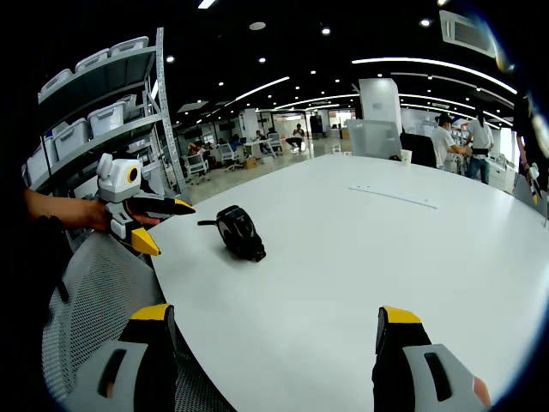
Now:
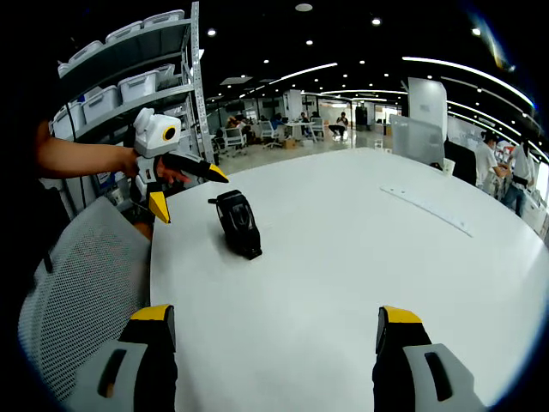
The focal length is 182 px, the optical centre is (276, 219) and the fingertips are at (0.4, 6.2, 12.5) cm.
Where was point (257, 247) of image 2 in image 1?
[262, 249]
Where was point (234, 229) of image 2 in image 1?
[240, 238]
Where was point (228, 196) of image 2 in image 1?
[229, 211]
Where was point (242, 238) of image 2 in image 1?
[247, 244]
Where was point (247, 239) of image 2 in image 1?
[252, 245]
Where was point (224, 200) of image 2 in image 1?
[226, 215]
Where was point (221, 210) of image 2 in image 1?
[225, 224]
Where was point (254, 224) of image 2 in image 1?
[255, 231]
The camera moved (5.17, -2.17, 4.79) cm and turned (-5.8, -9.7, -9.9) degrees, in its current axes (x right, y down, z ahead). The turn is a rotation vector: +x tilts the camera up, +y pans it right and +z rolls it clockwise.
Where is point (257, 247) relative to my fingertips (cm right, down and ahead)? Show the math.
Match in image 1: (262, 249)
Lens distortion: small
Without the rotation = (262, 249) rotated by (5.8, 9.7, 9.9) degrees = (289, 230)
Shift in x = 289 - 257 = 32 px
Pixels from centre = 289 - 276 = 13 px
Depth = (focal length × move right - pixels from centre × move ahead) / shift = (182 × 5.17 - 13 × 4.79) / 32 = (940.94 - 62.27) / 32 = 878.67 / 32 = 27.5 cm
Right of the camera = (x - centre x) × depth / focal length = (257 - 276) × 27.5 / 182 = -2.9 cm
Down from the camera = (y - centre y) × depth / focal length = (247 - 219) × 27.5 / 182 = 4.2 cm
Offset = (right, down, depth) - fingertips = (-2.9, 4.2, 27.5) - (0.4, 6.2, 12.5) = (-3.3, -2.0, 15.0) cm
Between the fingers? no
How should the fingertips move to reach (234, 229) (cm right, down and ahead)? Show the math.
Match in image 1: (240, 238)
Lens distortion: small
Without the rotation = (240, 238) rotated by (5.8, 9.7, 9.9) degrees = (270, 216)
Shift in x = 270 - 234 = 36 px
Pixels from centre = 270 - 276 = -6 px
Depth = (focal length × move right - pixels from centre × move ahead) / shift = (182 × 5.17 - (-6) × 4.79) / 36 = (940.94 - (-28.74)) / 36 = 969.68 / 36 = 26.9 cm
Right of the camera ≈ -6.4 cm
Down from the camera ≈ 1.6 cm
Offset = (right, down, depth) - fingertips = (-6.4, 1.6, 26.9) - (0.4, 6.2, 12.5) = (-6.8, -4.6, 14.4) cm
Between the fingers? no
